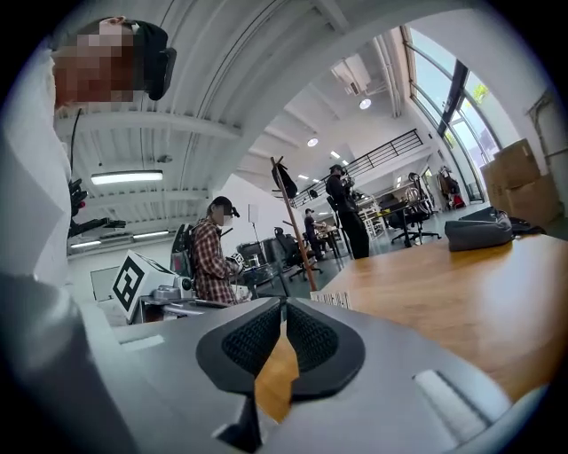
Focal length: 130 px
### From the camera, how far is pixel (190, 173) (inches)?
85.4 in

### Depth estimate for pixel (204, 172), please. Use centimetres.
233.4 cm

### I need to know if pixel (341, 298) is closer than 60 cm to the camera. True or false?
True

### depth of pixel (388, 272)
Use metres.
0.513 m

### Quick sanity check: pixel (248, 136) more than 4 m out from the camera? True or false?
False

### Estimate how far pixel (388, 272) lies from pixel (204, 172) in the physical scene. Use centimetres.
307.5 cm

